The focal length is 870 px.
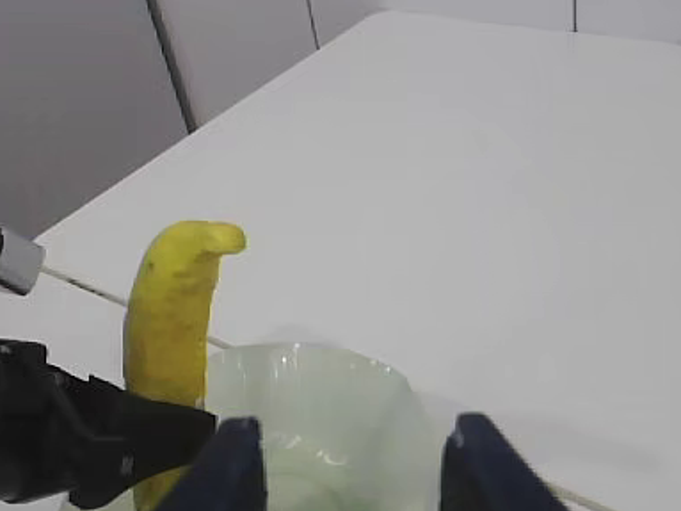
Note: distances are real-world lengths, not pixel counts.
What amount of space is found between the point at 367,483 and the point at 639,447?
0.541ft

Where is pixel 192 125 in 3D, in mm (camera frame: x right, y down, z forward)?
(-285, -251, 1692)

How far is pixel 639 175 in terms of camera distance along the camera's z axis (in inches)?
29.88

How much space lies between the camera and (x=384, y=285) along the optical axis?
2.292 ft

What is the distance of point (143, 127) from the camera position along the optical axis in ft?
5.31

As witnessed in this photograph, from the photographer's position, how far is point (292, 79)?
1066 millimetres

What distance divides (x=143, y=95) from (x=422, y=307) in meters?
1.07

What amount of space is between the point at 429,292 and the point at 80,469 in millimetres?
337

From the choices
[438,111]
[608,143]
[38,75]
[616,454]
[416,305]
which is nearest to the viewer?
[616,454]

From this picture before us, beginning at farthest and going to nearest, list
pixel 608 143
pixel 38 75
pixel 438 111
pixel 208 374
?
pixel 38 75, pixel 438 111, pixel 608 143, pixel 208 374

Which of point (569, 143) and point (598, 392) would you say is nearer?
point (598, 392)

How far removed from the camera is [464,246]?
0.72 metres

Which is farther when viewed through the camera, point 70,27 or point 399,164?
point 70,27

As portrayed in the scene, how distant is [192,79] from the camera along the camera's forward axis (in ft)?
5.27

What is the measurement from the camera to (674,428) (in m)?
0.53

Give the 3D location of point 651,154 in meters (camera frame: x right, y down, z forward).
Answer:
(0.280, -0.091, 0.784)

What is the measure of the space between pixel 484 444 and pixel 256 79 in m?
1.41

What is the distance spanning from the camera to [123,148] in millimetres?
1603

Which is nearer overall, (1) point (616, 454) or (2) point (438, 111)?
(1) point (616, 454)

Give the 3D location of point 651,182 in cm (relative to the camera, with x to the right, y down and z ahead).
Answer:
(26.7, -6.3, 74.8)

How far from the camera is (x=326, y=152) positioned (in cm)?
89.8

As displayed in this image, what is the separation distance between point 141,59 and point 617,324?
1.17 metres

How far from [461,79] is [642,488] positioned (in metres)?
0.58
